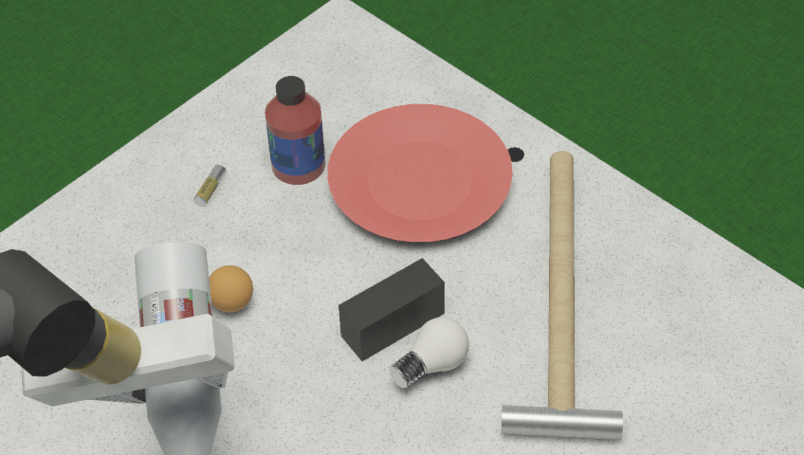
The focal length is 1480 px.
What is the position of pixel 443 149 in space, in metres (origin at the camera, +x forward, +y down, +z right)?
(1.595, -0.084, 0.044)

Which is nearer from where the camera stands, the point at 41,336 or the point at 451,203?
the point at 41,336

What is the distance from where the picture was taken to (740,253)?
59.16 inches

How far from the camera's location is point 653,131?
2497 mm

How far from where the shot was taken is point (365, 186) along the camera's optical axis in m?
1.562

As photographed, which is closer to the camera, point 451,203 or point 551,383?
point 551,383

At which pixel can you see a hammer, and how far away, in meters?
(561, 332), 1.413 meters

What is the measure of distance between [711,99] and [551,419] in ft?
4.318

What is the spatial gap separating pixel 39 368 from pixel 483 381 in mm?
558

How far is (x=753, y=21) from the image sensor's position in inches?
104.93

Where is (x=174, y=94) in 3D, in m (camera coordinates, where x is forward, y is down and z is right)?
(2.572, -0.231, -0.394)

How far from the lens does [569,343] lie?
1.407 meters

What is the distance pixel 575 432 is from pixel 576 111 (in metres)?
1.247

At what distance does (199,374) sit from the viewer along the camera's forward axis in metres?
1.104

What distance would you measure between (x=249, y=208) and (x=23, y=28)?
1294 mm

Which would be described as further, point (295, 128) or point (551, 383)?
point (295, 128)

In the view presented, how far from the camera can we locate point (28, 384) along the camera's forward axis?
1094 millimetres

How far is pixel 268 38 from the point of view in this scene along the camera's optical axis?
8.721 feet

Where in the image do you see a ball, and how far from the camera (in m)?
(230, 288), 1.433 m
